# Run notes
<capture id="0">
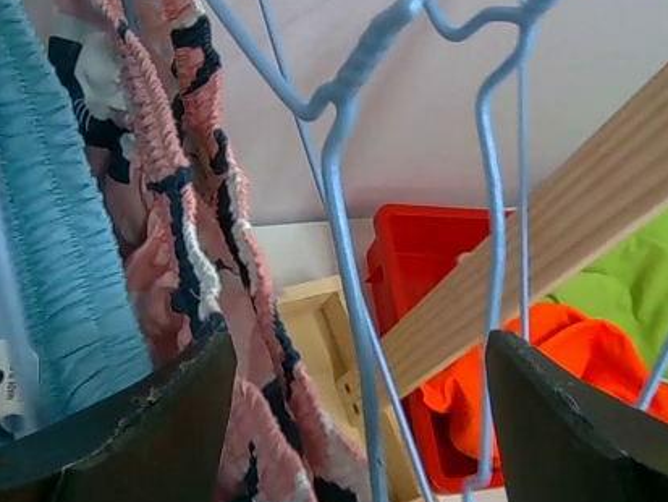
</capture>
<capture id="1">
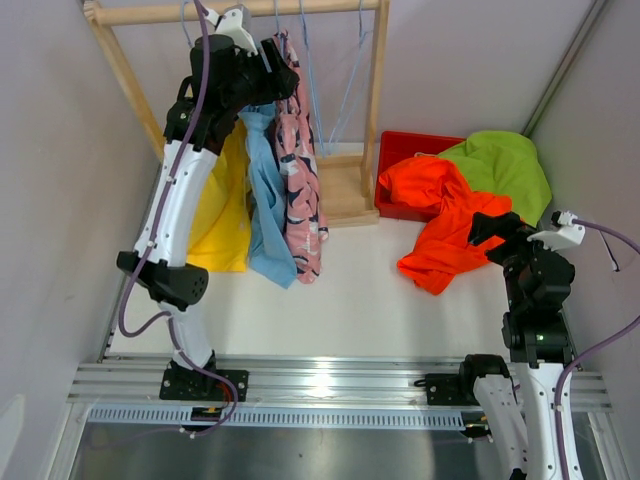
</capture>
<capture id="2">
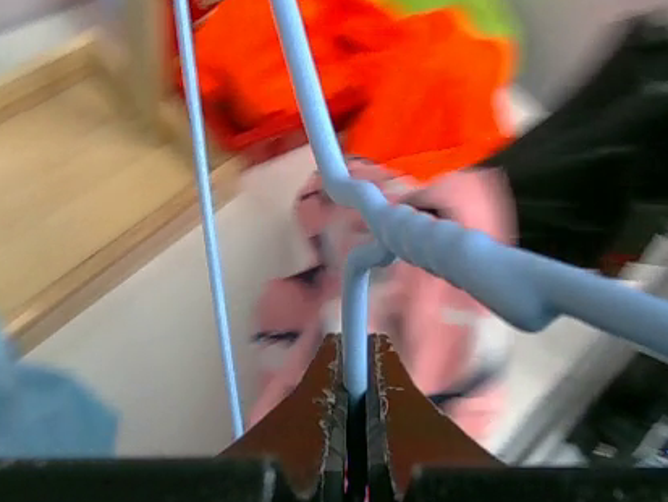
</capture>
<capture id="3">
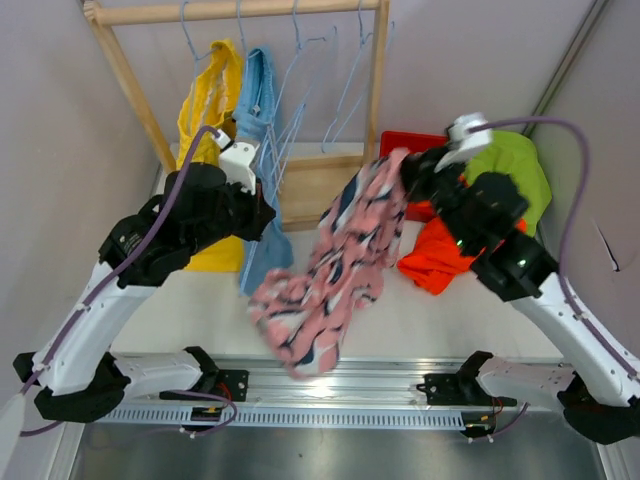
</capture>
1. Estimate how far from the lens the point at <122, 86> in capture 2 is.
69.0 cm
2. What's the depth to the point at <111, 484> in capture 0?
8.0 cm
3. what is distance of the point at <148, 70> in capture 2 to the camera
63.8 cm
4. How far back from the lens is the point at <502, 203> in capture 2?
26.5 cm
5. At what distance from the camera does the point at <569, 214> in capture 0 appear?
32.8 cm
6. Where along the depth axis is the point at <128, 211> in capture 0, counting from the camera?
23.3 cm
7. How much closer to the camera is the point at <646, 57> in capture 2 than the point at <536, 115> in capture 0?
42.0 cm
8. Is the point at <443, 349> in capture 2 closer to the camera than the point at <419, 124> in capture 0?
yep
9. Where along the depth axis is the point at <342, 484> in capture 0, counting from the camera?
19.1 cm
